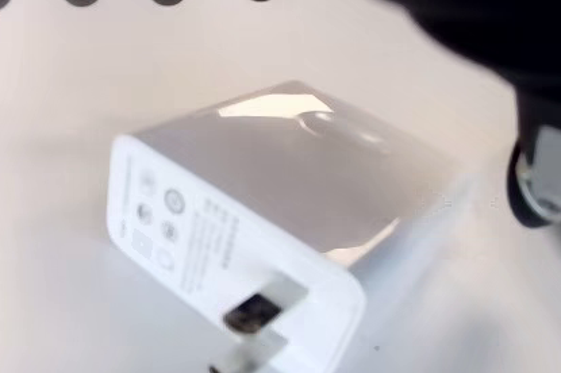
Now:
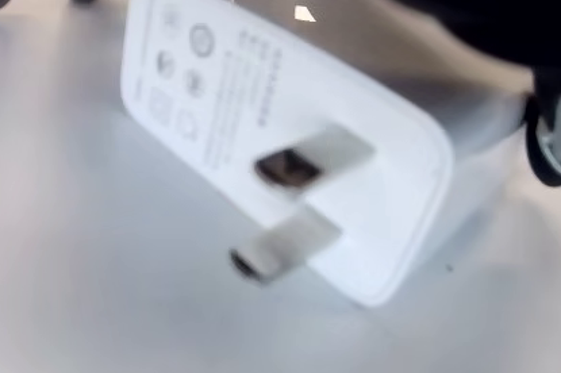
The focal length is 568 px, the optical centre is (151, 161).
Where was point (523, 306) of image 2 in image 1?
[441, 371]
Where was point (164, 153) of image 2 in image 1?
[147, 278]
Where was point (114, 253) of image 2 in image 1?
[121, 368]
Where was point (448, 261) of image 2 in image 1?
[376, 343]
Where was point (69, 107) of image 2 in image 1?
[65, 240]
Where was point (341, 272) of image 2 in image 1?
[290, 367]
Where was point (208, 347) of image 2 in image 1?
out of view
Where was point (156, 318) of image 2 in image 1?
out of view
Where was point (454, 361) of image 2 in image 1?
out of view
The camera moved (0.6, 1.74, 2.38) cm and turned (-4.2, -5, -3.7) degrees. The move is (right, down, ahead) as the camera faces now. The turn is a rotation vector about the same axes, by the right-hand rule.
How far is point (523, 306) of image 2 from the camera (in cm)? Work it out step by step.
In image 1: (441, 371)
Lens distortion: too large to triangulate
Estimated depth ≈ 7.4 cm
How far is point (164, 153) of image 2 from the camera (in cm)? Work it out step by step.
In image 1: (147, 278)
Lens distortion: small
Without the rotation = (147, 278) rotated by (4.2, 5, 3.7) degrees = (190, 237)
Parallax in y = 237 - 153 = 84 px
Pixels from centre = 237 - 161 = 76 px
Depth = (focal length * move down - pixels from centre * move ahead) / parallax = (568 * 1.74 - 76 * 2.38) / 84 = (988.32 - 180.88) / 84 = 807.44 / 84 = 9.6 cm
